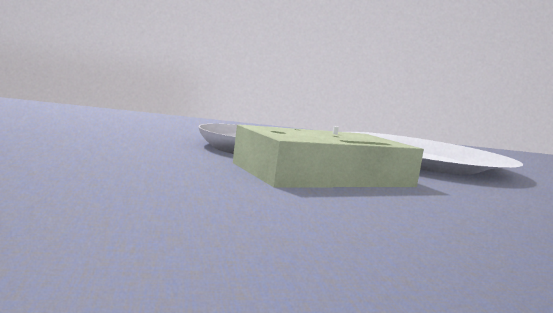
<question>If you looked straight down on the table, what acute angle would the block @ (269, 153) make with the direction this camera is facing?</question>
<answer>About 61°</answer>
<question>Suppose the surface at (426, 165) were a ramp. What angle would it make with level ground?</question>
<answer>About 25°</answer>
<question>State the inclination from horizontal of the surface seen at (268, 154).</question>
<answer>About 90°</answer>
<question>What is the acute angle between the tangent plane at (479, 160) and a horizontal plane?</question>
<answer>About 19°</answer>
